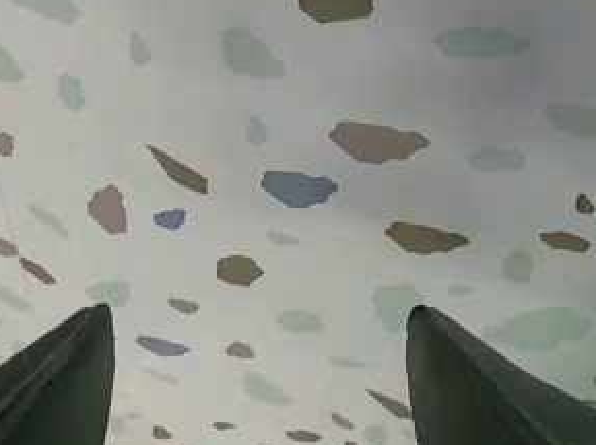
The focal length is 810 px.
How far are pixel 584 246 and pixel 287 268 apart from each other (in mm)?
76

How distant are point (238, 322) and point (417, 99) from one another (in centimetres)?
10.7

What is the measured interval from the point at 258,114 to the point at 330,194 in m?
0.03

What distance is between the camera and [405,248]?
0.20m

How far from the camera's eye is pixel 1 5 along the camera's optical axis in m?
0.18

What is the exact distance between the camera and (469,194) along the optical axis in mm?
179

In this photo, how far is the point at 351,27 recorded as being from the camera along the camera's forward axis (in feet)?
0.51

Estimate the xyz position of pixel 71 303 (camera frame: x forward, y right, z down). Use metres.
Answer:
(0.267, -0.076, 0.027)

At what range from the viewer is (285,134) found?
181 millimetres

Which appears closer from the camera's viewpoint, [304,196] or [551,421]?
[551,421]

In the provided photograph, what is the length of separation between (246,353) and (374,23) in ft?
0.44

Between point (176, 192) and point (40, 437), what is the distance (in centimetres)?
11.5

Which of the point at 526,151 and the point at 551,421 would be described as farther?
the point at 526,151

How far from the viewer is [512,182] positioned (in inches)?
6.80

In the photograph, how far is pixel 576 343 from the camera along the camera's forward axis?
0.21m

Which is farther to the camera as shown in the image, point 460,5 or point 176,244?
point 176,244

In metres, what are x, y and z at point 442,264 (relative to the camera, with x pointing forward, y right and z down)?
(0.198, 0.035, 0.010)

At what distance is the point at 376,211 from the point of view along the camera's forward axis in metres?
0.19

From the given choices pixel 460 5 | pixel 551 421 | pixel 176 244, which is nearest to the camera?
pixel 551 421

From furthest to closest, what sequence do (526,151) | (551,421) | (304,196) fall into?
(304,196) > (526,151) > (551,421)

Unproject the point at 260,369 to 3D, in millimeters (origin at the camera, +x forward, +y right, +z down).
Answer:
(263, -12, 48)

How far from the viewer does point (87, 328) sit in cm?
12.5

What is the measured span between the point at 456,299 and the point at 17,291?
15.0 cm
